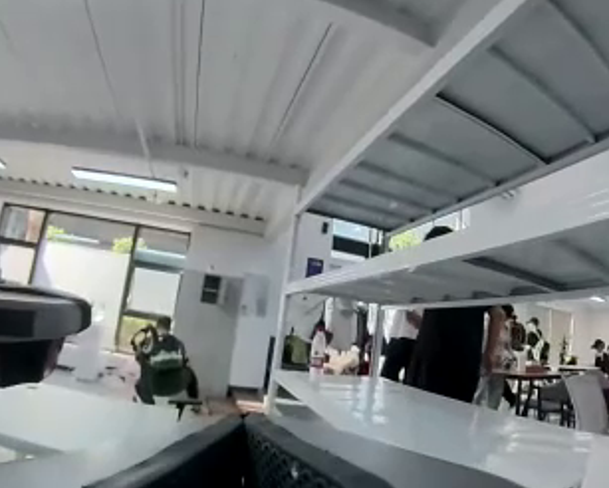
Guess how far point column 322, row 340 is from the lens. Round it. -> Approx. 54 inches.
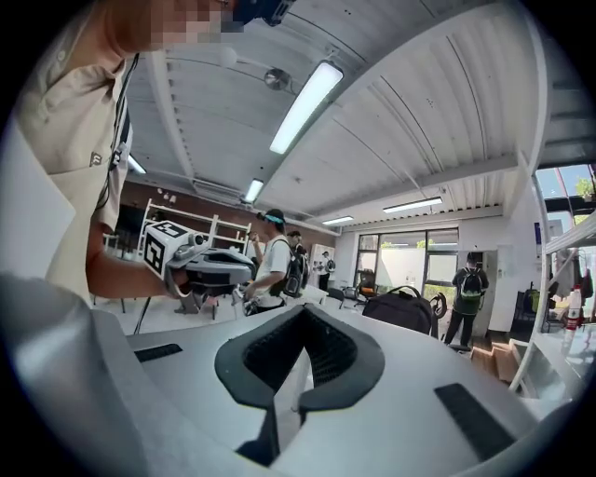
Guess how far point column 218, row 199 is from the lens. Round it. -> Approx. 156 inches.
